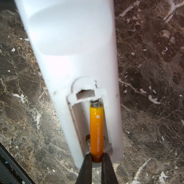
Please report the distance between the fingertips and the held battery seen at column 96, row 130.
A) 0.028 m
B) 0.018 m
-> A) 0.028 m
